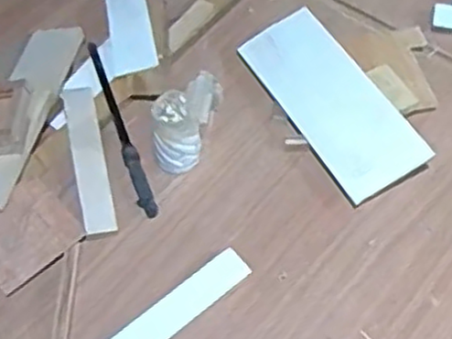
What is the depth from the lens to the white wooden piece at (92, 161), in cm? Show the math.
Edges: (76, 89), (102, 234)
Real size parallel to the image plane ≈ 19.9 cm
Size in the image = √((102 - 76)² + (234 - 89)²) = 147 px
Focal length ≈ 700 px
Distance from the camera = focal length × real size / size in the image = 700 × 19.9 / 147 = 94.8 cm
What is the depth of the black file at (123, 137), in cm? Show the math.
Edges: (88, 43), (152, 218)
Real size parallel to the image plane ≈ 26.4 cm
Size in the image = √((152 - 88)² + (218 - 43)²) = 186 px
Distance from the camera = focal length × real size / size in the image = 700 × 26.4 / 186 = 99.4 cm
